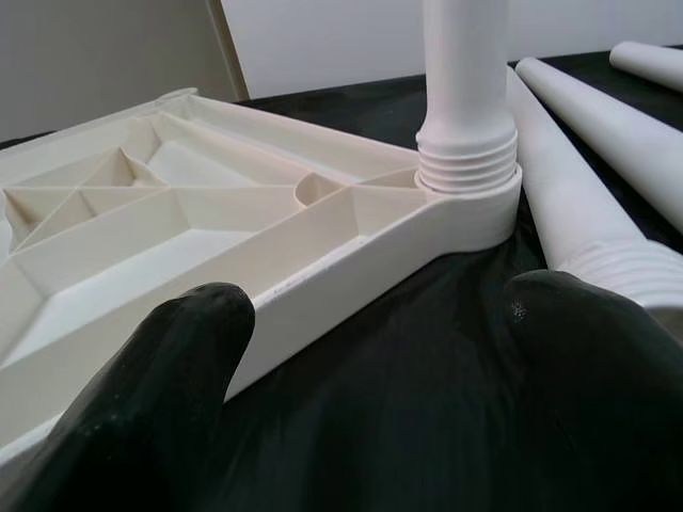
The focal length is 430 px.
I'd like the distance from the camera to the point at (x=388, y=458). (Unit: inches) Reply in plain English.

The distance between the lens and the point at (x=388, y=458) is 4.8in.

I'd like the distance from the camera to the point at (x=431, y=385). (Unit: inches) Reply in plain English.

The distance between the lens and the point at (x=431, y=385) is 5.5in.

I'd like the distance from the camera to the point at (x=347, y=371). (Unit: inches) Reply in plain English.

The distance between the lens and the point at (x=347, y=371) is 5.9in.

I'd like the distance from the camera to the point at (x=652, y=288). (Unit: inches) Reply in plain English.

The distance between the lens and the point at (x=652, y=288) is 4.3in.

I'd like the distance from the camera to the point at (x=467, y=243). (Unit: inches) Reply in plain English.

The distance between the lens and the point at (x=467, y=243) is 7.5in.

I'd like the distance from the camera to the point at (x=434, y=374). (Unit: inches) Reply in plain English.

The distance between the lens and the point at (x=434, y=374) is 5.6in.

